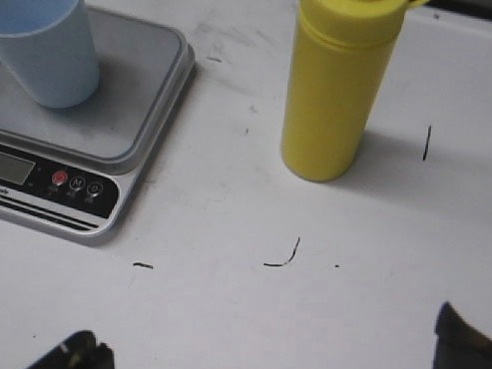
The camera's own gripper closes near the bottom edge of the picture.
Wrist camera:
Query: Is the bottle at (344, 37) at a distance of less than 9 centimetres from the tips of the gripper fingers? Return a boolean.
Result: False
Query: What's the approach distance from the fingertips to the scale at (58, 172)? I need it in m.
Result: Around 0.272 metres to go.
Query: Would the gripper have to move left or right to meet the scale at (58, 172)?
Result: Hmm, left.
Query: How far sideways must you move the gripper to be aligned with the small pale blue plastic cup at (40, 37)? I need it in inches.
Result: Maybe 5.6 inches left.
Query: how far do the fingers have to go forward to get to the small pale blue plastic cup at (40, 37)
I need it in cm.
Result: Roughly 23.2 centimetres.
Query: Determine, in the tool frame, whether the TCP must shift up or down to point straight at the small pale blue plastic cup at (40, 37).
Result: You'd move up.
